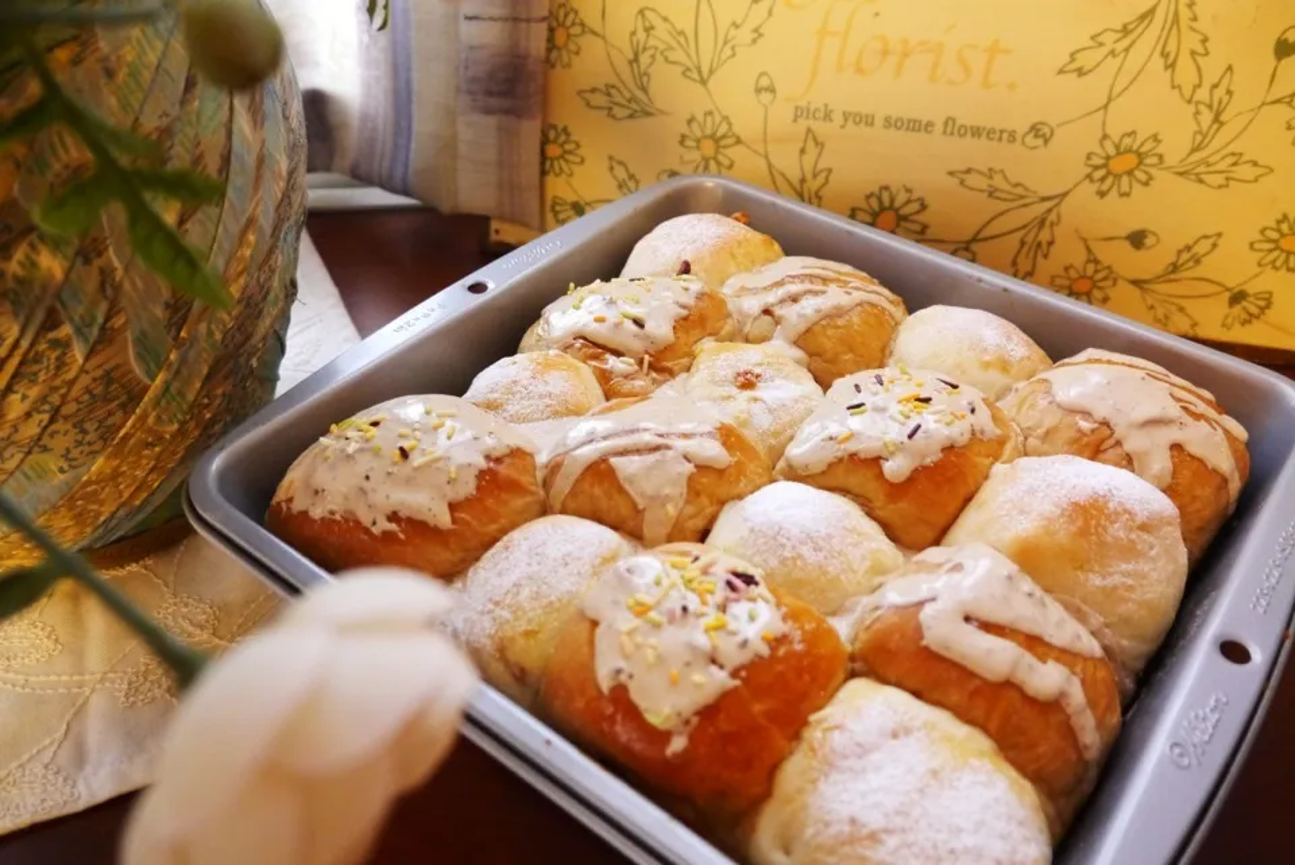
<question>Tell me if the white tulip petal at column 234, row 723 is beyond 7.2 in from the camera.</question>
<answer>yes</answer>
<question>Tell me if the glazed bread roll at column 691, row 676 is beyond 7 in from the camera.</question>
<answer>yes</answer>
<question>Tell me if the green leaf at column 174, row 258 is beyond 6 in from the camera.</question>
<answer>yes</answer>
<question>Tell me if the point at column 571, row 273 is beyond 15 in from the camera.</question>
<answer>yes</answer>
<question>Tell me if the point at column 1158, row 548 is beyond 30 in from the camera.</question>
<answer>no</answer>
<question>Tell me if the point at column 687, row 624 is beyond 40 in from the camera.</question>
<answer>no</answer>
